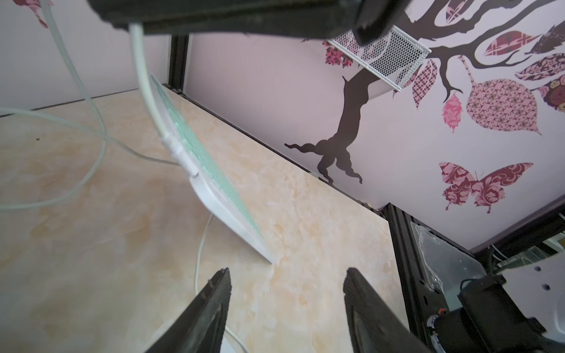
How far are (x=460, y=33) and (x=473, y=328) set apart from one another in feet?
1.579

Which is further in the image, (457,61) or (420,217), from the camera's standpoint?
(420,217)

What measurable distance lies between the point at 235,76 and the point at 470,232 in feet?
2.597

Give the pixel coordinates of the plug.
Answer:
[178,150]

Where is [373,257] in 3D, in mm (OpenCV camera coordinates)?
(189, 175, 420)

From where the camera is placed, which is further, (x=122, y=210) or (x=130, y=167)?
(x=130, y=167)

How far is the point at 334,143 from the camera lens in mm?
565

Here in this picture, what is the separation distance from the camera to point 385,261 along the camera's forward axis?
0.428 metres

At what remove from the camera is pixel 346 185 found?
2.003 ft

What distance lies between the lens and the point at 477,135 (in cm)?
45.5

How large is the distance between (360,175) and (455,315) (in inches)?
13.44

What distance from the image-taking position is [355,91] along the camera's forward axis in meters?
0.491

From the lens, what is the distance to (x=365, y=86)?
480 mm

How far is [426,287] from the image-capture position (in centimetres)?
40.9

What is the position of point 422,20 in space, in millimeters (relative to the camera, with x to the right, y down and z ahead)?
(277, -279, 395)

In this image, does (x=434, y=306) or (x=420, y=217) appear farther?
(x=420, y=217)

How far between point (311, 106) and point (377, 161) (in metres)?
0.231

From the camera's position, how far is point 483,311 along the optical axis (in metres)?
0.263
